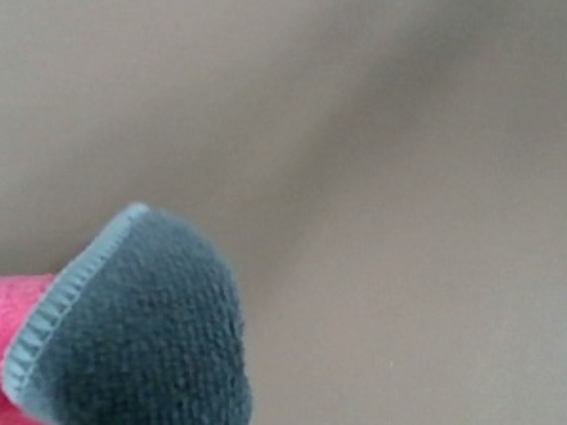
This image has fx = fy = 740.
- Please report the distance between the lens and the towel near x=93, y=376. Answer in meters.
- 0.128 meters
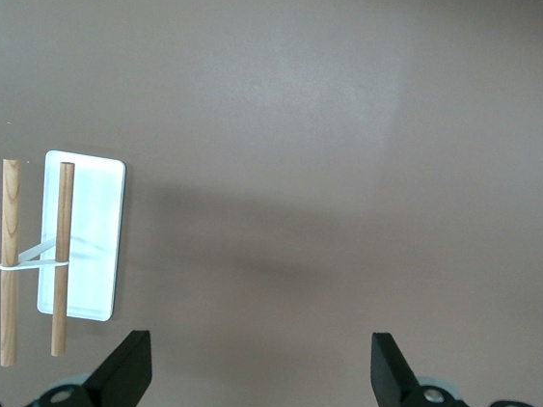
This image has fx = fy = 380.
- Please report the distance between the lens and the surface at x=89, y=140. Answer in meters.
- 0.526 meters
